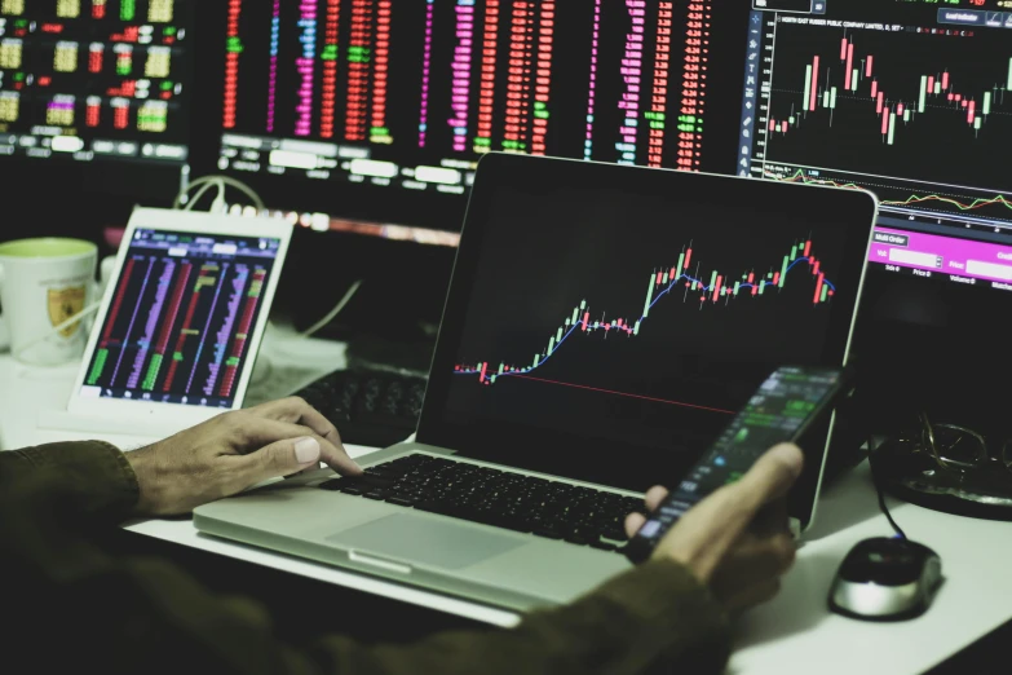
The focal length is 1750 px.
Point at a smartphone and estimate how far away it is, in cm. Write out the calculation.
Pixel: (746, 441)
Opposite edges: (624, 550), (842, 369)
Size in pixels = √((842 - 624)² + (550 - 369)²) = 283 px
Actual size ≈ 16.7 cm
Distance from the camera = focal length × actual size / size in pixels = 1750 × 16.7 / 283 = 103.3 cm
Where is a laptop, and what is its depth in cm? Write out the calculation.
Pixel: (582, 376)
Opposite edges: (328, 563), (856, 190)
Size in pixels = √((856 - 328)² + (563 - 190)²) = 646 px
Actual size ≈ 44.2 cm
Distance from the camera = focal length × actual size / size in pixels = 1750 × 44.2 / 646 = 119.7 cm
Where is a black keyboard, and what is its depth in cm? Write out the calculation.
Pixel: (496, 498)
Opposite edges: (321, 485), (641, 511)
Size in pixels = √((641 - 321)² + (511 - 485)²) = 321 px
Actual size ≈ 20.9 cm
Distance from the camera = focal length × actual size / size in pixels = 1750 × 20.9 / 321 = 113.9 cm
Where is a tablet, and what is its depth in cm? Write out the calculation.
Pixel: (181, 320)
Opposite edges: (91, 426), (246, 219)
Size in pixels = √((246 - 91)² + (426 - 219)²) = 259 px
Actual size ≈ 19.9 cm
Distance from the camera = focal length × actual size / size in pixels = 1750 × 19.9 / 259 = 134.5 cm
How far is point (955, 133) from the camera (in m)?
1.225
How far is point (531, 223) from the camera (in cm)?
125.8
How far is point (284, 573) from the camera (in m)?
1.053
